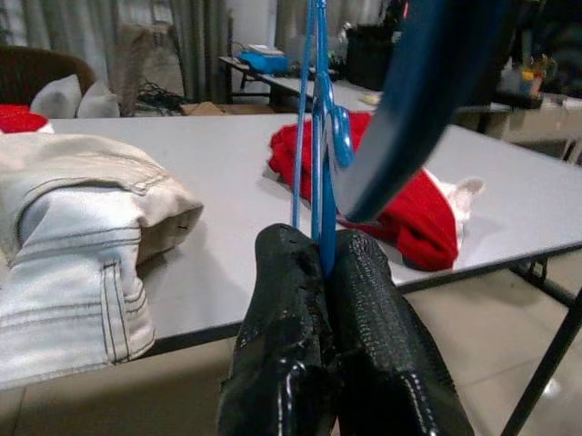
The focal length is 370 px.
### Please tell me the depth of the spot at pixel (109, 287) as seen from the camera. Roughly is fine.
approx. 20 centimeters

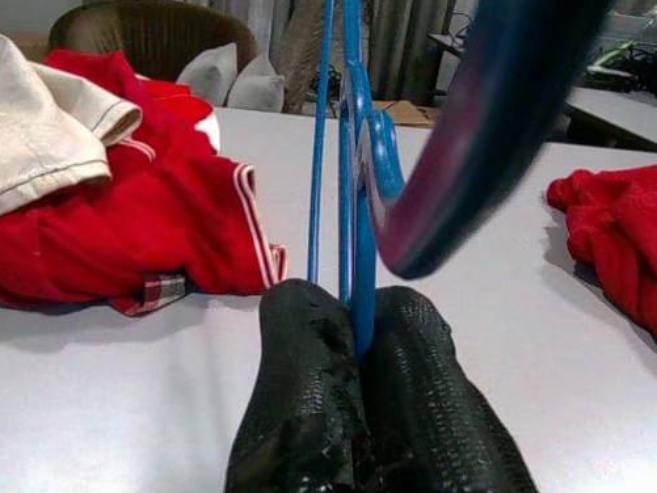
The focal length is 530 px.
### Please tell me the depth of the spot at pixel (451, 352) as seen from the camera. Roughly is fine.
approx. 8 centimeters

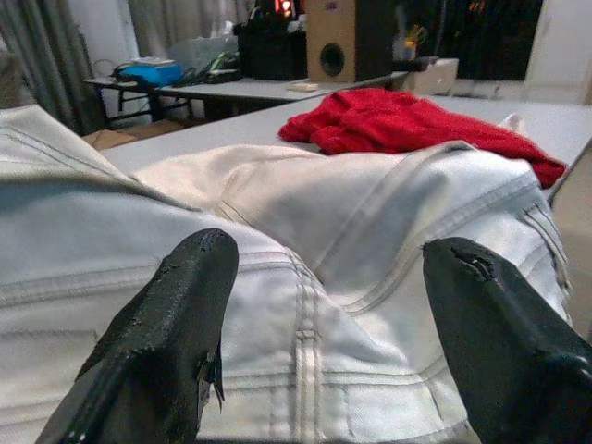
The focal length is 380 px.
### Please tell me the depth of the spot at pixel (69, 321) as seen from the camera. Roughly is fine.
approx. 13 centimeters

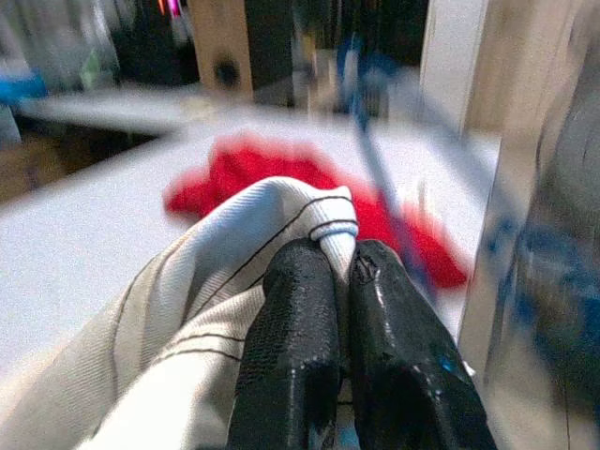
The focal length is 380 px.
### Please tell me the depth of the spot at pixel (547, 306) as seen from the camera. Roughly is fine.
approx. 93 centimeters

